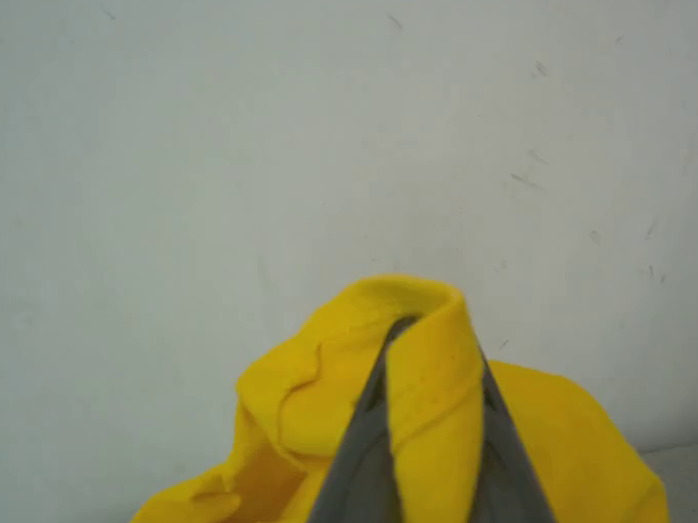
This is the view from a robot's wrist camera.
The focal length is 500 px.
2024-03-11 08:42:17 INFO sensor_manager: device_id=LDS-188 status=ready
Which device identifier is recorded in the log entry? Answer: The recorded device identifier is LDS-188.
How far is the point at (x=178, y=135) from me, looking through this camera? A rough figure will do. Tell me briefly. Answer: Along the camera's viewing axis, the point at (x=178, y=135) is 42 cm out.
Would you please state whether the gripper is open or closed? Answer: Closed, pinching some fabric
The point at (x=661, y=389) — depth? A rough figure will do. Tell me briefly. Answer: The camera is separated from the point at (x=661, y=389) by 62 cm.
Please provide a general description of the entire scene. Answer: A dark gripper at the bottom of the view is holding a bunched piece of yellow fabric. Behind it is a plain, pale surface resembling a wall, marked with several small scuffs. A small area of grey surface is visible at the lower right.
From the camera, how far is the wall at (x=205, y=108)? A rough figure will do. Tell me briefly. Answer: The distance from the camera to the wall at (x=205, y=108) is 41 cm.
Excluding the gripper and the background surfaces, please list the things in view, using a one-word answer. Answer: Cloth
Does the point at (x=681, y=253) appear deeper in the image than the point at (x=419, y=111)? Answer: yes
